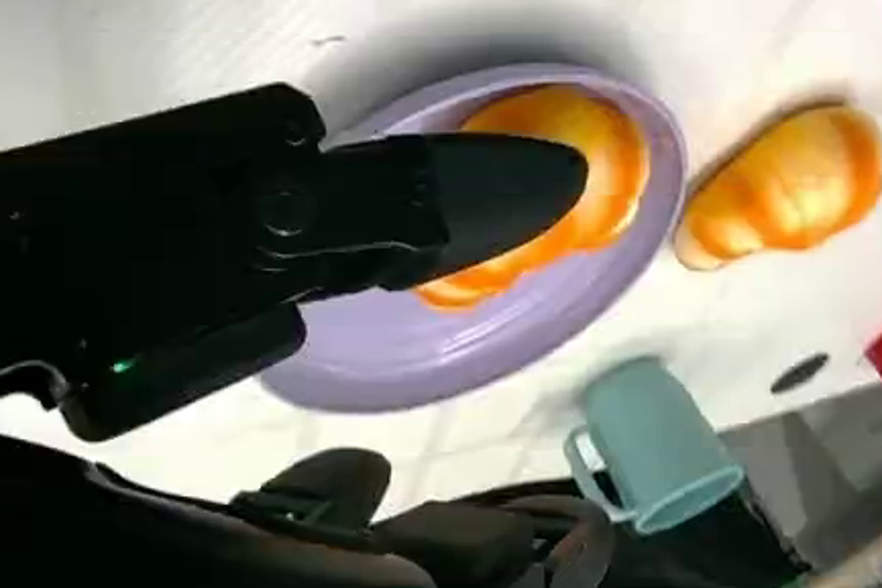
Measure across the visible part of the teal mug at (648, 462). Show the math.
Physical span: about 10.9 cm
Endpoints: (593, 382), (687, 518)
Span in pixels = sqrt((687 - 593)^2 + (518 - 382)^2) = 165 px
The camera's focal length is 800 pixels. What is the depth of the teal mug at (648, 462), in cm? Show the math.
Distance from the camera = focal length * physical span / span in pixels = 800 * 10.9 / 165 = 52.8 cm
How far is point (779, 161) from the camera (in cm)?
35.8
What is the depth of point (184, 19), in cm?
21.2
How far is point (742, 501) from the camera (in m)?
1.104
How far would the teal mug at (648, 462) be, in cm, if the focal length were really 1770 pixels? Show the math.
Distance from the camera = focal length * physical span / span in pixels = 1770 * 10.9 / 165 = 116.9 cm
